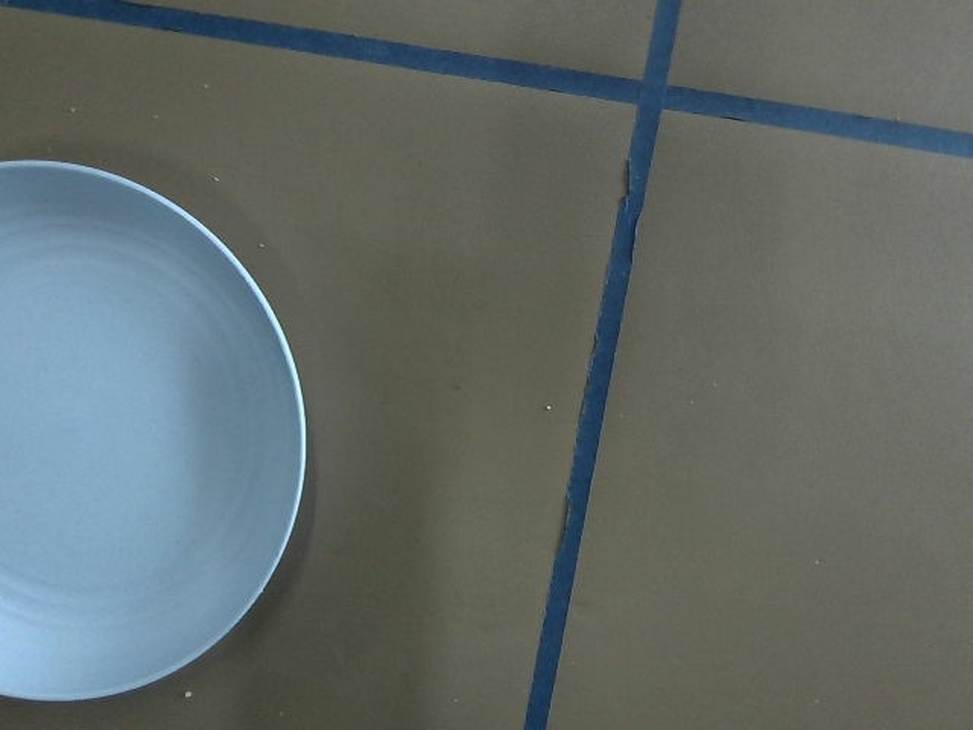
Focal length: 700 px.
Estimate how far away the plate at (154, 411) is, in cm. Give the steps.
Actual span ≈ 20.9 cm
Edges: (152, 192), (152, 680)
Span in pixels = 680 - 192 = 488 px
Depth = focal length * actual span / span in pixels = 700 * 20.9 / 488 = 30.0 cm
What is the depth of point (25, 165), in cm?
28.8
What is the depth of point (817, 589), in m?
0.313
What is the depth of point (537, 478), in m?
0.314
